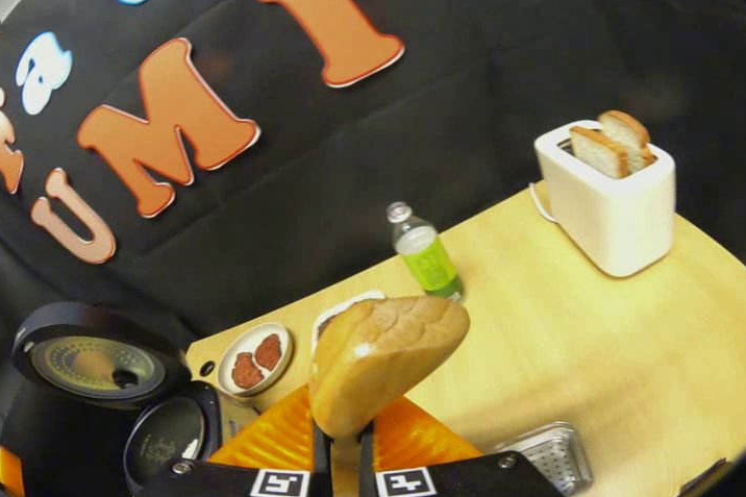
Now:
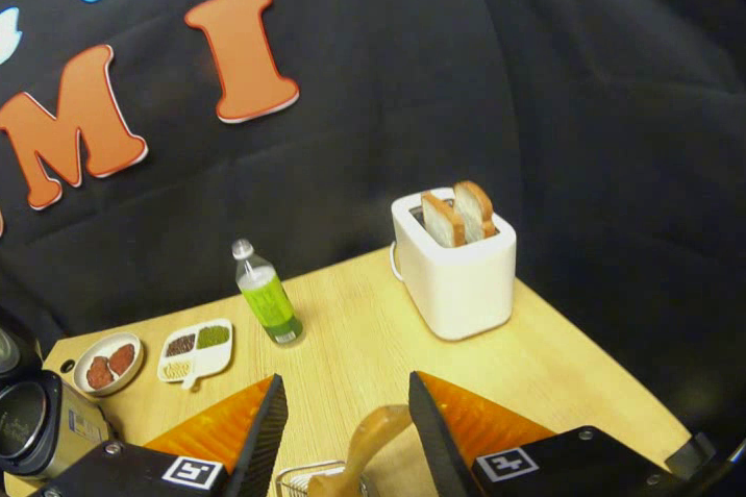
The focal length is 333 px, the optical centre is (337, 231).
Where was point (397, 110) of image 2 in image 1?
[504, 52]
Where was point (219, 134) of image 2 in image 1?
[331, 102]
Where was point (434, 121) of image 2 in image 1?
[541, 58]
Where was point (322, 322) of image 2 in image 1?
[481, 277]
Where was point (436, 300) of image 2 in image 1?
[606, 236]
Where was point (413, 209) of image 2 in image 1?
[560, 144]
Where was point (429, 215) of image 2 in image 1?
[582, 148]
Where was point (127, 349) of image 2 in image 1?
[272, 340]
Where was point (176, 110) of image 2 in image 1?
[276, 87]
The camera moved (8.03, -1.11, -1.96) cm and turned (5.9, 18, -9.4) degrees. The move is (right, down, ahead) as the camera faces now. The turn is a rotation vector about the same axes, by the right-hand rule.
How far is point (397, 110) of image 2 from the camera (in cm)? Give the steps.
Same point in image 1: (504, 52)
Lens distortion: too large to triangulate
Estimated depth ≈ 64.1 cm
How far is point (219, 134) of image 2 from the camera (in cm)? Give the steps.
Same point in image 1: (331, 102)
Lens distortion: too large to triangulate
Estimated depth ≈ 59.8 cm
